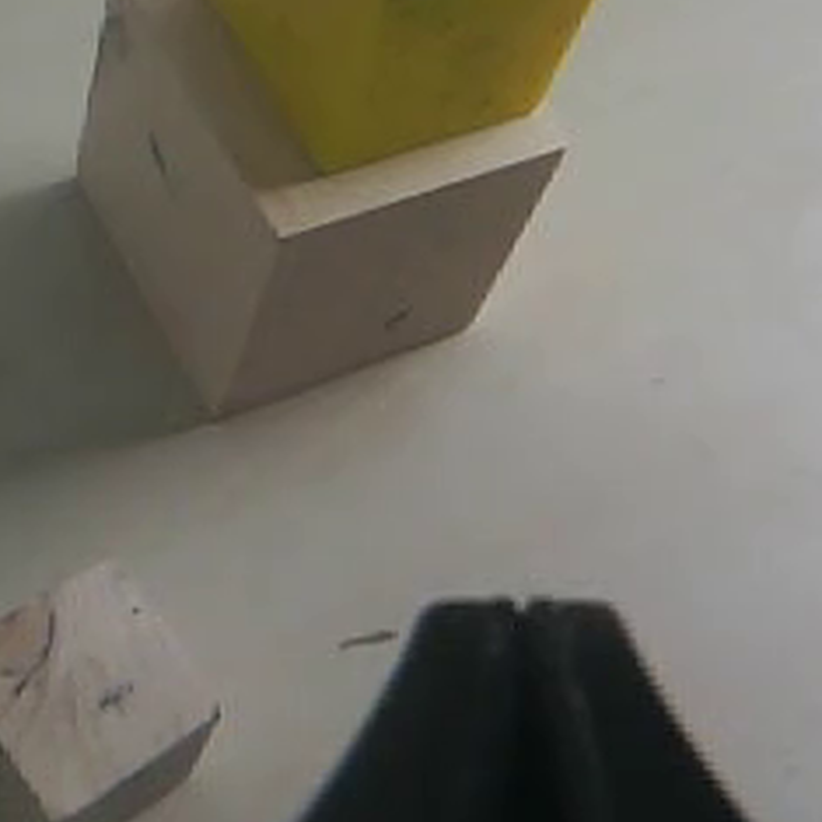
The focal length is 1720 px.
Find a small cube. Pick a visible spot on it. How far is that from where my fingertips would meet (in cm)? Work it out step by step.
Where the fingertips would meet: at (541, 731), depth ≈ 12.0 cm
Small cube: at (68, 708), depth ≈ 32.8 cm
Forward = object depth − fingertip depth = 32.8 − 12.0 = 20.8 cm
Right of the fingertips ≈ -8.7 cm
Down from the fingertips ≈ 5.1 cm
Straight-line distance = √(forward² + right² + down²) = √(20.8² + (-8.7)² + 5.1²) = 23.1 cm
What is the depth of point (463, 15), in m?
0.345
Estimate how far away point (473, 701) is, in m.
0.099
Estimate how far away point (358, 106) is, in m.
0.354
